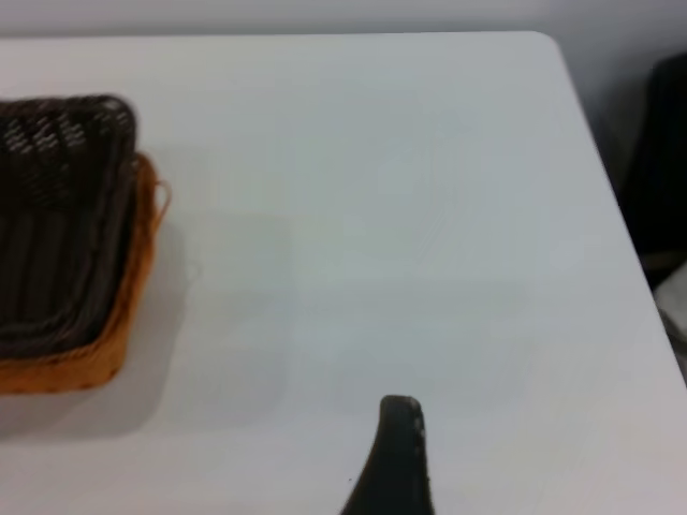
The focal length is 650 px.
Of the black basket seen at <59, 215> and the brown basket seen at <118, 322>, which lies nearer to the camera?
the brown basket
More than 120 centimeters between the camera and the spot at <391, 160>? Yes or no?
no
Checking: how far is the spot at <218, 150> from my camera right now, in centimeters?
about 64.9 centimeters
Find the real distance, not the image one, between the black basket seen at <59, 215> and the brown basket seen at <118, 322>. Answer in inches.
about 6.5 inches
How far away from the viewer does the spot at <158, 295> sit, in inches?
about 21.8 inches
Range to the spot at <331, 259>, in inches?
about 22.7 inches
